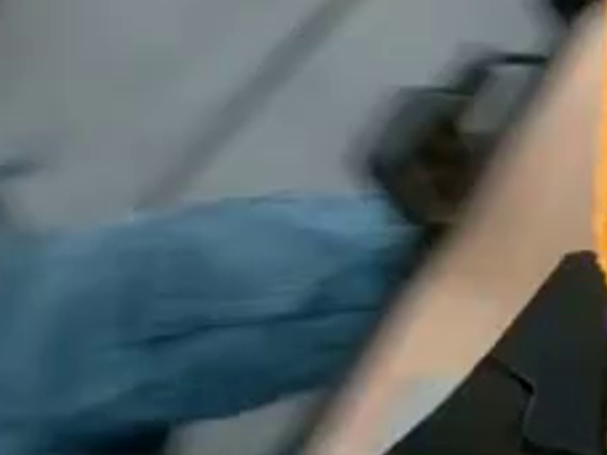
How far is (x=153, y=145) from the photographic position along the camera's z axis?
88.53 inches

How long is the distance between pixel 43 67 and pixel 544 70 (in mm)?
2630

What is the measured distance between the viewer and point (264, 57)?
2307 millimetres

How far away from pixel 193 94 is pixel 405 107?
203.4 centimetres

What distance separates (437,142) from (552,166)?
0.054 metres

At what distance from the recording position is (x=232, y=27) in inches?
98.98

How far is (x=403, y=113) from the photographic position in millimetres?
357

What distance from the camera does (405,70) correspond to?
1.952 metres

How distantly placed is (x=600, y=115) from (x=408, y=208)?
9.6cm

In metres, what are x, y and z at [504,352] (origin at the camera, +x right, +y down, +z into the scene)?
(0.018, 0.011, 0.076)

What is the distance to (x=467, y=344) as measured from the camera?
1.070 feet

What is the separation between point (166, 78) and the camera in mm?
2470

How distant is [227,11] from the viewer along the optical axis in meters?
2.598

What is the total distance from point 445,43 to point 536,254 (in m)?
1.670

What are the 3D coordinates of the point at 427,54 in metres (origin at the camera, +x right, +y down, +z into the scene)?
(0.280, -0.393, 1.947)

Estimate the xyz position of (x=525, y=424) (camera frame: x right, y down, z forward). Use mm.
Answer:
(16, 14, 63)

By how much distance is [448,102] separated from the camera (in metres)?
0.353
